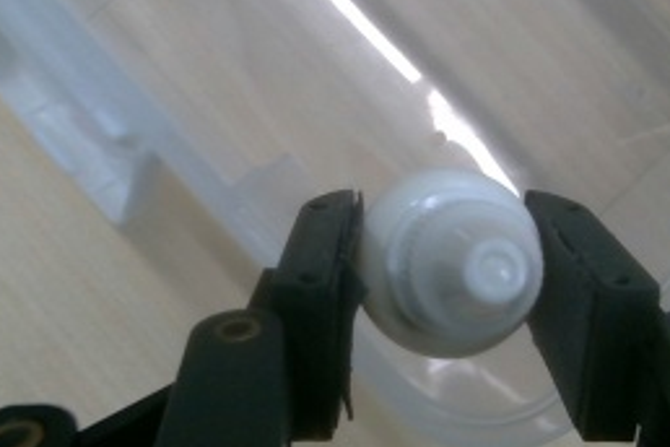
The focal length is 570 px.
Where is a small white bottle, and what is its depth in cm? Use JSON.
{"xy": [450, 279], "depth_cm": 7.8}
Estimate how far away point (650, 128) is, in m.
0.253
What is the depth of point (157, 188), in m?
0.240
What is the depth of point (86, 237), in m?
0.238
